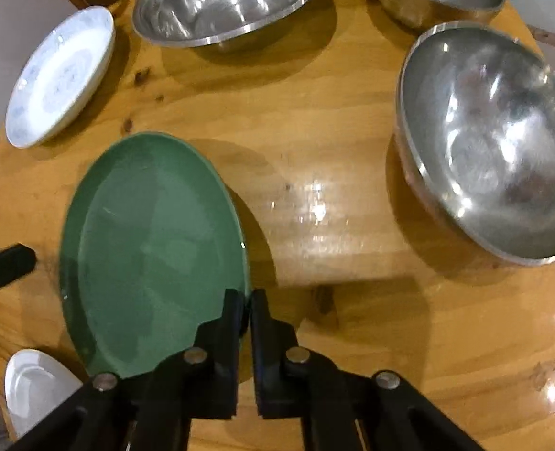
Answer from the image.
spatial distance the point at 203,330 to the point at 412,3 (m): 0.21
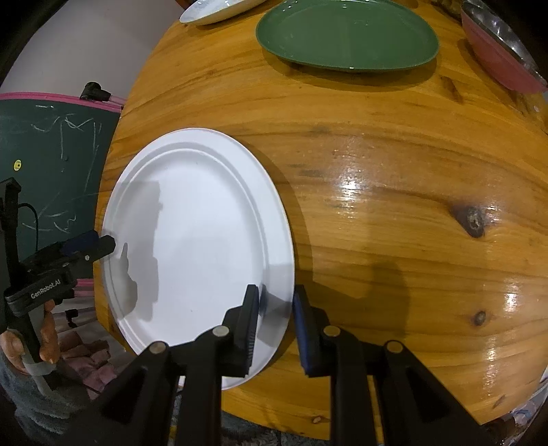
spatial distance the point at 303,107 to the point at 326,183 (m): 0.06
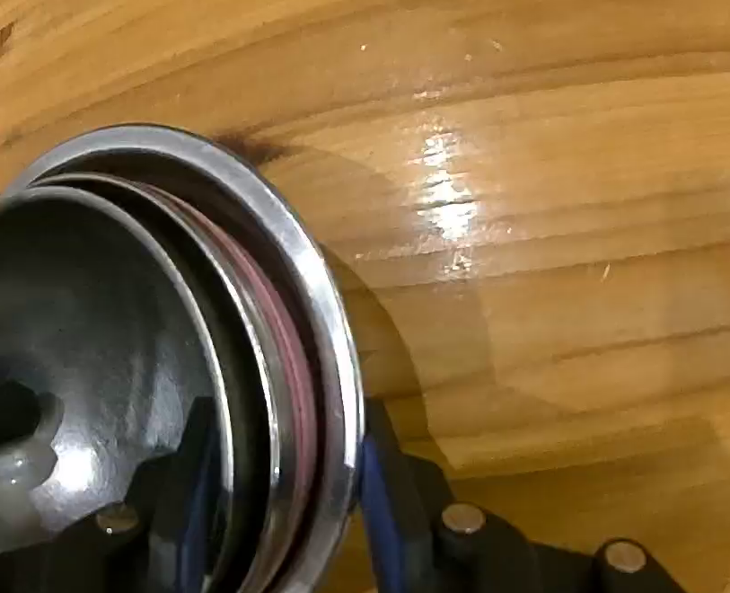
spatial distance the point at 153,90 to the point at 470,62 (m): 0.12
